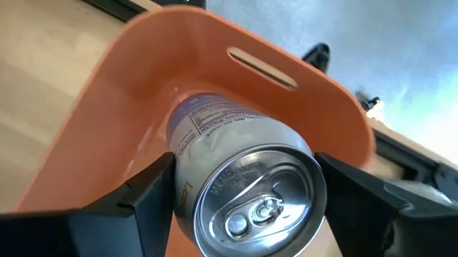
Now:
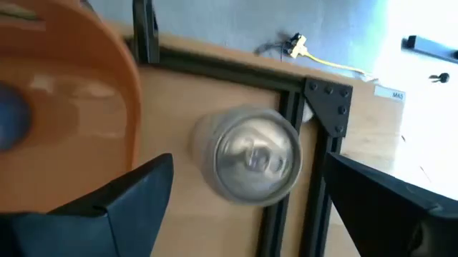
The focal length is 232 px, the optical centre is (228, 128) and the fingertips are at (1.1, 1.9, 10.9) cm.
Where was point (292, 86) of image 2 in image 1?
[422, 167]
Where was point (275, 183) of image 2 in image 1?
out of view
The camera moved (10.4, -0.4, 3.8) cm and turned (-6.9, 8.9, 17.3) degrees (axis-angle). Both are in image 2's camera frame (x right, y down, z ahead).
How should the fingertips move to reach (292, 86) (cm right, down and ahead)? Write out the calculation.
Same point in image 1: (422, 167)
Lens distortion: small
With the camera's turn undone = (422, 167) rotated by (6.9, -8.9, -17.3) degrees = (367, 89)
Shift in x = 367 − 292 = 75 px
Pixels from centre = 367 − 228 = 139 px
Depth = (focal length × move right − pixels from centre × move ahead) ÷ shift = (232 × 10.4 − 139 × 3.8) ÷ 75 = (2412.8 − 528.2) ÷ 75 = 1884.6 ÷ 75 = 25.1 cm
Right of the camera = (x − centre x) × depth ÷ focal length = (292 − 228) × 25.1 ÷ 232 = 6.9 cm
Down from the camera = (y − centre y) × depth ÷ focal length = (86 − 128) × 25.1 ÷ 232 = -4.5 cm
Offset = (right, down, depth) − fingertips = (6.9, -4.5, 25.1) − (1.1, 1.9, 10.9) = (5.8, -6.4, 14.2) cm
Is that point where the fingertips would close? no
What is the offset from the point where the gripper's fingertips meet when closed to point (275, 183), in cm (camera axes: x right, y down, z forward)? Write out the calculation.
Same point in image 1: out of view, so can't triangulate
Estimated depth ≈ 13.5 cm
Right of the camera = (x − centre x) × depth ÷ focal length = (275 − 228) × 13.5 ÷ 232 = 2.7 cm
Down from the camera = (y − centre y) × depth ÷ focal length = (183 − 128) × 13.5 ÷ 232 = 3.2 cm
Offset = (right, down, depth) − fingertips = (2.7, 3.2, 13.5) − (1.1, 1.9, 10.9) = (1.6, 1.3, 2.6) cm
Is that point where the fingertips would close? no
